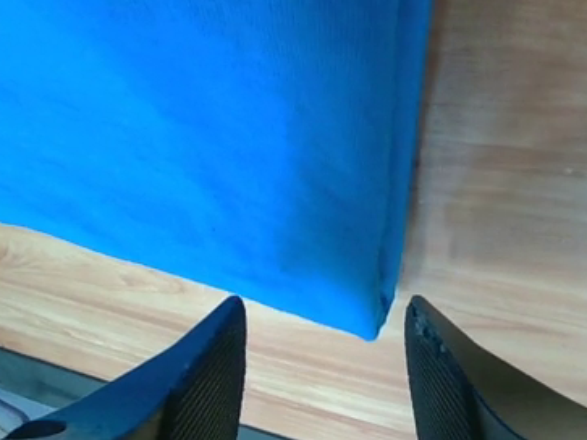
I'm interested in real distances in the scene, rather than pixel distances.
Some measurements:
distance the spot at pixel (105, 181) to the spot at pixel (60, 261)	10.4 centimeters
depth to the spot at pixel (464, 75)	10.7 centimeters
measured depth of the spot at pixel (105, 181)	17.3 centimeters
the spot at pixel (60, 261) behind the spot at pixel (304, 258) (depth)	10.0 centimeters
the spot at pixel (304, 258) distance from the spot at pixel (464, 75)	7.2 centimeters
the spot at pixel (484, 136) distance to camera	11.6 centimeters
